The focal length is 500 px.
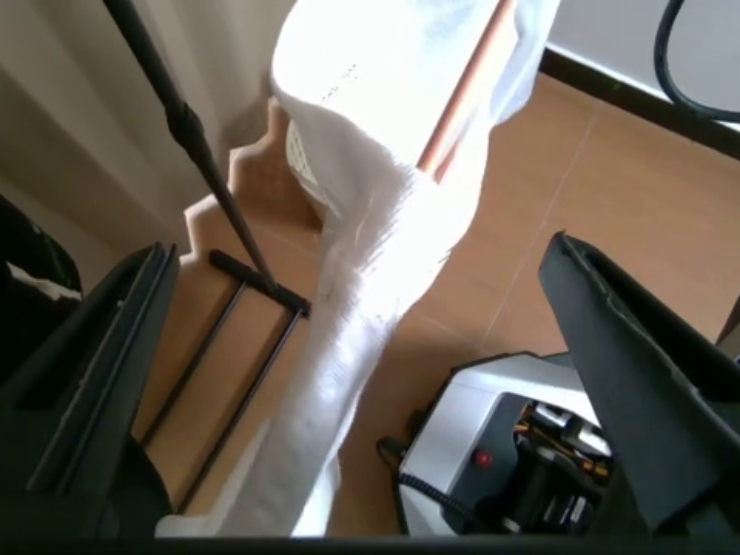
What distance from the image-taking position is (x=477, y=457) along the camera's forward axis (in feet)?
3.290

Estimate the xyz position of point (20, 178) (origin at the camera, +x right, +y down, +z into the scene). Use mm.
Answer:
(-533, -152, 711)

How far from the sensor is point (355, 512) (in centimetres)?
118.2

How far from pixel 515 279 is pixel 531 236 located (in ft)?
0.425

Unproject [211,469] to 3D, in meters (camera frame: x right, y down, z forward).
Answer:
(-0.376, 0.456, 1.154)

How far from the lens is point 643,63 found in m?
1.344

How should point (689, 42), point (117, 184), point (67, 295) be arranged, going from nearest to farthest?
point (67, 295), point (117, 184), point (689, 42)

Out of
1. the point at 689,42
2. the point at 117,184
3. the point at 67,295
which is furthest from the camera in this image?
the point at 689,42

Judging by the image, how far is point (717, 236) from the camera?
4.566 ft

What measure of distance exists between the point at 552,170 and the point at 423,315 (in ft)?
1.809

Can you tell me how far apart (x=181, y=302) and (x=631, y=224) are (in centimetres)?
120.5

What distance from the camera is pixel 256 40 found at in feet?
3.285

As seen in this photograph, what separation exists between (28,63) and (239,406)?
840 mm

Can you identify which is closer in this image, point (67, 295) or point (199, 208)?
point (67, 295)

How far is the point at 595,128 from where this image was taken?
1.471m

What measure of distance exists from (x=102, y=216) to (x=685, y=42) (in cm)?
136.5

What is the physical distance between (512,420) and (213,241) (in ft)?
2.782

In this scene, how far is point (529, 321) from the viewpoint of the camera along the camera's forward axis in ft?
4.326

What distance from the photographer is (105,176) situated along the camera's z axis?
2.846 feet

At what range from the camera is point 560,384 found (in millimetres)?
1032

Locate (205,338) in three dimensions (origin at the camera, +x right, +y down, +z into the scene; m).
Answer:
(-0.416, 0.154, 1.231)

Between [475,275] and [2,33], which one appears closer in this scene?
[2,33]
